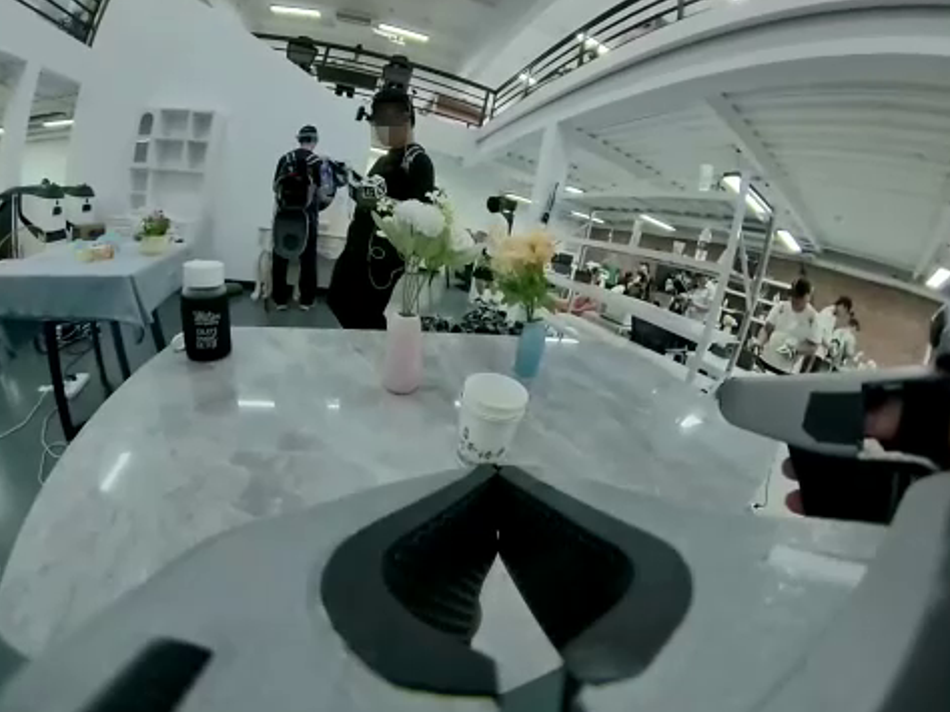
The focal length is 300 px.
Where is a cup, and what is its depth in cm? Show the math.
Position in the image: (492, 416)
Opposite edges: (458, 415), (519, 422)
Span in pixels = sqrt((519 - 458)^2 + (422 - 415)^2) = 61 px
True span ≈ 6.7 cm
Distance from the camera = focal length * true span / span in pixels = 300 * 6.7 / 61 = 33.0 cm
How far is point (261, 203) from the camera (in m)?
2.573
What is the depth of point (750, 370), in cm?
203.0
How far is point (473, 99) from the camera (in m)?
4.658
